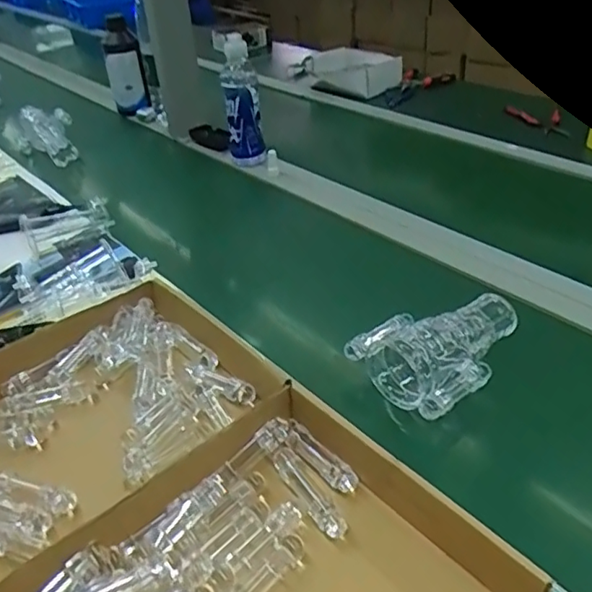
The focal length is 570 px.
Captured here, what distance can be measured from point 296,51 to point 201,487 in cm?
183.9

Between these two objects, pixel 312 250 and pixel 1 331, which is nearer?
pixel 1 331

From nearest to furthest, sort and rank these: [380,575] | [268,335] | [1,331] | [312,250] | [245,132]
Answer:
[380,575]
[1,331]
[245,132]
[312,250]
[268,335]

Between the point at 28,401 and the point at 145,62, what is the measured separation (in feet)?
3.164

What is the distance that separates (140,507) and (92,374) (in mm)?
210

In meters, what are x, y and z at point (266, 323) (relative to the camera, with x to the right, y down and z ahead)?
(-0.104, 0.094, 1.993)

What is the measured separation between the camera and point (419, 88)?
146.8cm

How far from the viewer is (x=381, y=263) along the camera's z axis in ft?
5.695

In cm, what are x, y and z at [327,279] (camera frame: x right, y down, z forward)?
(10.1, -5.5, 184.9)

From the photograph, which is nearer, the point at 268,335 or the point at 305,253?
the point at 305,253

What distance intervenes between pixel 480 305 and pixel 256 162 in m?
0.646

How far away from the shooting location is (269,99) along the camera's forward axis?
1588 millimetres

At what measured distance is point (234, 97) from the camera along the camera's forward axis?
3.553 feet

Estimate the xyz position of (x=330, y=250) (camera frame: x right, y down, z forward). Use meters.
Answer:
(0.104, -0.139, 1.738)

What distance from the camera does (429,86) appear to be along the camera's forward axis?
1.457m

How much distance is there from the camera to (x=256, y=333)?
2.022 meters

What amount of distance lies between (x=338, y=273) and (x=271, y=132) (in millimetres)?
476

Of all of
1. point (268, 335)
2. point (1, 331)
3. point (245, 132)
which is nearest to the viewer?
point (1, 331)

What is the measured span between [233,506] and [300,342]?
5.149ft

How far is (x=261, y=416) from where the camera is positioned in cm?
54.1

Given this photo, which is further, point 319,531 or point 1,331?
point 1,331

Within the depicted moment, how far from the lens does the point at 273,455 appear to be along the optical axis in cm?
53.2

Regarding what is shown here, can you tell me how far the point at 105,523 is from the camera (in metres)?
0.456
